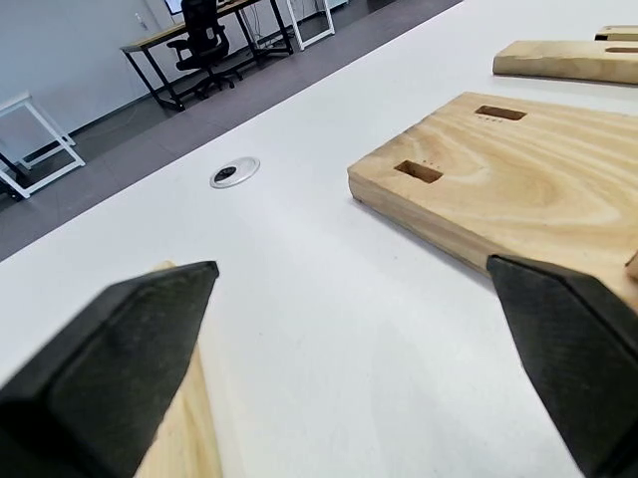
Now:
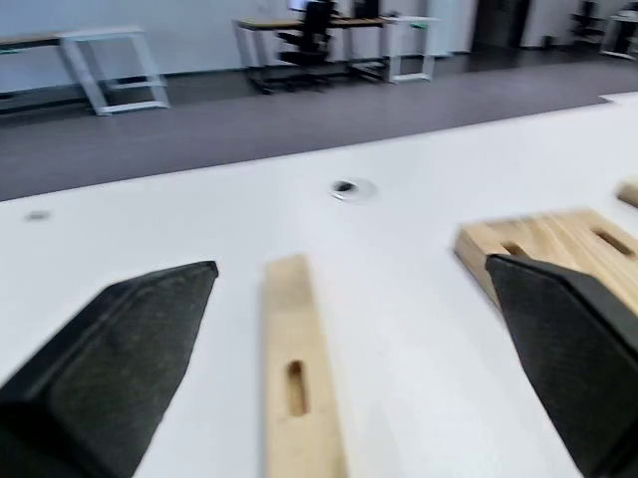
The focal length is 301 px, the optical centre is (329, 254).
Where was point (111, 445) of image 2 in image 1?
on the gripper
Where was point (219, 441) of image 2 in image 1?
hidden
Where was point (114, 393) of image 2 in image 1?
on the gripper
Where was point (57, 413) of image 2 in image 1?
on the gripper
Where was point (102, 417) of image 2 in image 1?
on the gripper
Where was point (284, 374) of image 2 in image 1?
hidden
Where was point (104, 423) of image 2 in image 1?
on the gripper
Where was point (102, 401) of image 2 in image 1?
on the gripper
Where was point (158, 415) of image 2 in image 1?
on the gripper
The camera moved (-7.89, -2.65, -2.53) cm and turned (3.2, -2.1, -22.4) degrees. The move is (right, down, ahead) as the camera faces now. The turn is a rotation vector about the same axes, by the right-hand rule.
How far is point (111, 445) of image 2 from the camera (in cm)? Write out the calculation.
In image 1: it moves with the camera, so can't triangulate
Depth by eye ≈ 5.6 cm
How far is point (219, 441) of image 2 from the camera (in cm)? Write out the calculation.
In image 1: hidden, so can't triangulate
Depth by eye ≈ 17.3 cm
